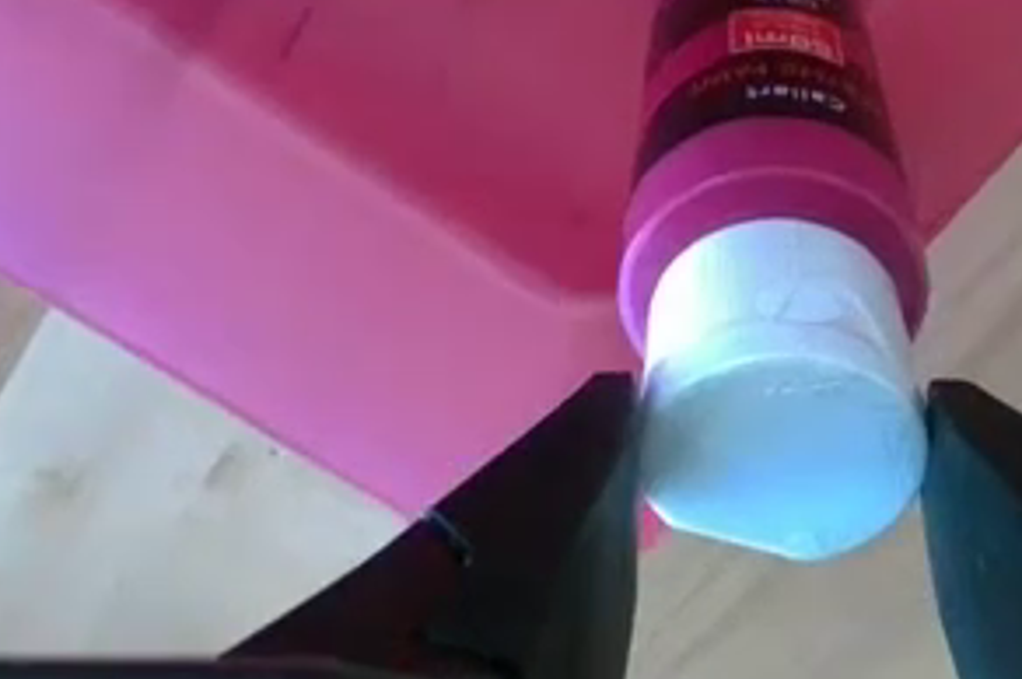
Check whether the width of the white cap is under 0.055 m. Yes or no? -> Yes.
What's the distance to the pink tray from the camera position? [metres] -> Approximately 0.20 m.
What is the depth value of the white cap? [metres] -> Approximately 0.10 m.
